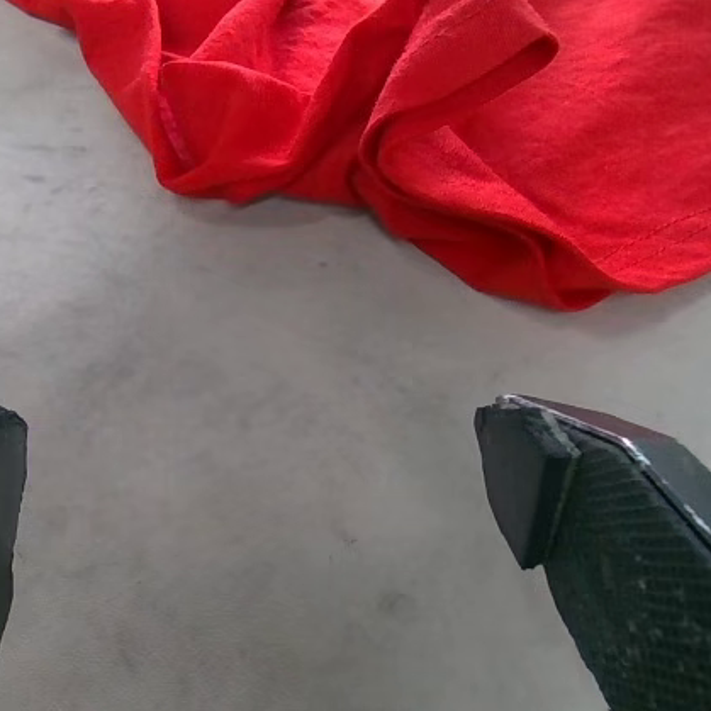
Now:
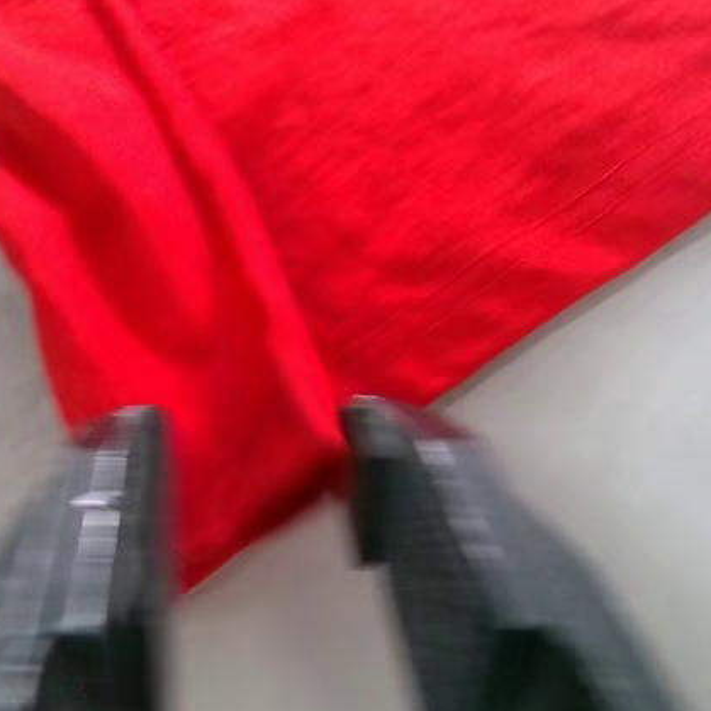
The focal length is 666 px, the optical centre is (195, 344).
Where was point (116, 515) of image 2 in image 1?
moved
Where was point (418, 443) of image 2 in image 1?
on the gripper
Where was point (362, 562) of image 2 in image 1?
on the gripper
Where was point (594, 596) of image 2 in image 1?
on the gripper
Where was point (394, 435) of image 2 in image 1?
on the gripper
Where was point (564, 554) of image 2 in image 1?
on the gripper
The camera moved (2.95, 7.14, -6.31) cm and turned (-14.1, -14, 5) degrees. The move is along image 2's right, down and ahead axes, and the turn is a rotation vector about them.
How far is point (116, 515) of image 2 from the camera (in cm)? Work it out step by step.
In image 1: it moved, so can't triangulate
Depth by eye ≈ 6.7 cm
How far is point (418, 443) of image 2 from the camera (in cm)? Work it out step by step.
In image 1: it moves with the camera, so can't triangulate
Depth by eye ≈ 7.7 cm
